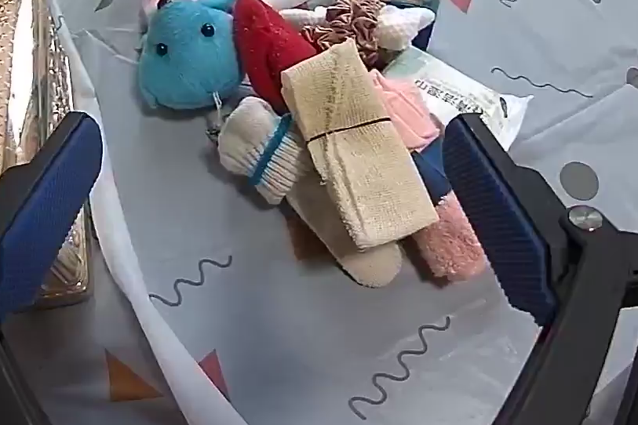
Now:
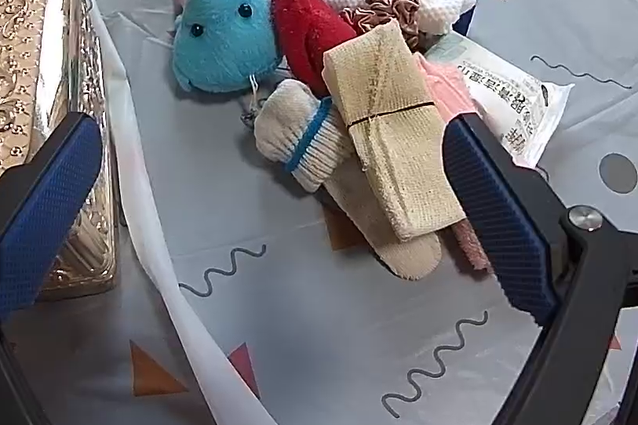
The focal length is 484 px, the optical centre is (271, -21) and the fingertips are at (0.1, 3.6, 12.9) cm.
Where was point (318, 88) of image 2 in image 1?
[278, 105]
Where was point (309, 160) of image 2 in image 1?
[271, 174]
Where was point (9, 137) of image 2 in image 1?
out of view
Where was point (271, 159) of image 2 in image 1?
[235, 173]
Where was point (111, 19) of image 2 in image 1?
[79, 37]
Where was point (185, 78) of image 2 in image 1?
[151, 95]
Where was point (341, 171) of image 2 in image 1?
[302, 184]
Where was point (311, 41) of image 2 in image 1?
[271, 59]
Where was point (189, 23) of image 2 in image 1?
[154, 43]
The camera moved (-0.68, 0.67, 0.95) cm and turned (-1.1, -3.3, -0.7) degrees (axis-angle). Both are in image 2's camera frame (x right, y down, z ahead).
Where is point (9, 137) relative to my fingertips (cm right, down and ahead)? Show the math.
In image 1: out of view, so can't triangulate
Depth by eye ≈ 16.3 cm
Right of the camera ≈ -10.3 cm
Down from the camera ≈ 6.2 cm
Offset = (right, down, depth) - fingertips = (-10.3, 6.2, 16.3) - (0.1, 3.6, 12.9) = (-10.4, 2.6, 3.4) cm
Between the fingers? no
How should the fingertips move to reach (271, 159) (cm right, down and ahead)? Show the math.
In image 1: (235, 173)
Lens distortion: too large to triangulate
Depth by eye ≈ 25.6 cm
Right of the camera ≈ 0.0 cm
Down from the camera ≈ 10.0 cm
Offset = (right, down, depth) - fingertips = (0.0, 10.0, 25.6) - (0.1, 3.6, 12.9) = (-0.1, 6.4, 12.7) cm
Between the fingers? no
